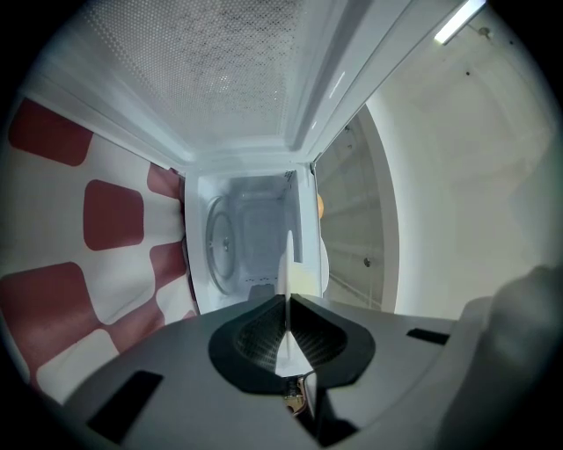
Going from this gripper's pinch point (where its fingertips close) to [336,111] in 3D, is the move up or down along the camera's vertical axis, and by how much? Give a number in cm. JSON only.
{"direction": "up", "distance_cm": 16.2}

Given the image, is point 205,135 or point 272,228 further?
point 272,228

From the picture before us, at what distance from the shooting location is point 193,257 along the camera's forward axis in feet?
0.67

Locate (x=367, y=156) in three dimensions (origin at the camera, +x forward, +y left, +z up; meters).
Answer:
(2.426, -1.857, 1.549)

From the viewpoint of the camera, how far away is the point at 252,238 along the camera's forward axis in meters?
0.47

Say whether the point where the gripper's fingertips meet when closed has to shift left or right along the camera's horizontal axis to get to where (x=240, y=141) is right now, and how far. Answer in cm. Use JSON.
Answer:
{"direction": "left", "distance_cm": 6.3}

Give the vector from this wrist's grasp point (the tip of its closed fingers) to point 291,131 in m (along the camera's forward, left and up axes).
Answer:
(0.028, -0.003, 0.168)

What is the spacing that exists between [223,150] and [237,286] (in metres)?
0.36

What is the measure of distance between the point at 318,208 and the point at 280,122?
0.489ft

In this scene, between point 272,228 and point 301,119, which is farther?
point 272,228

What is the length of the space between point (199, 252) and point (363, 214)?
132.35 inches

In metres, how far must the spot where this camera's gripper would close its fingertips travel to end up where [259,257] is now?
0.38

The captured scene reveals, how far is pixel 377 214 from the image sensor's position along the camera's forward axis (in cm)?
242.7

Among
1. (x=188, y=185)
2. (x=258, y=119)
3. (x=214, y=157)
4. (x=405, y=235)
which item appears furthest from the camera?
(x=405, y=235)

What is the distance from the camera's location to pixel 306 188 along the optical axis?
227mm

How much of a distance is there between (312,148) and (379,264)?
3.14 m

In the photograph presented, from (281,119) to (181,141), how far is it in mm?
125

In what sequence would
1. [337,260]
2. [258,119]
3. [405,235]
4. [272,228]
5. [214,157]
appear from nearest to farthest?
[258,119]
[214,157]
[272,228]
[405,235]
[337,260]

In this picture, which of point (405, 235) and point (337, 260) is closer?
point (405, 235)

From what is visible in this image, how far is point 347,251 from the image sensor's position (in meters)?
3.56

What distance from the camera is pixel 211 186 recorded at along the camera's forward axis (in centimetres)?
25.6

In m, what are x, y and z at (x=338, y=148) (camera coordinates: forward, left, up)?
(3.299, -1.587, 2.265)

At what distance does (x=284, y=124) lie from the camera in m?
0.13

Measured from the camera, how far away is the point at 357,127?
2.41 meters

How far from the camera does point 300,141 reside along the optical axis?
15.3 cm

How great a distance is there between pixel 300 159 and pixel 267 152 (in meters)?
0.06

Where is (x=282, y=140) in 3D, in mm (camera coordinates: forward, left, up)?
(157, 0, 115)
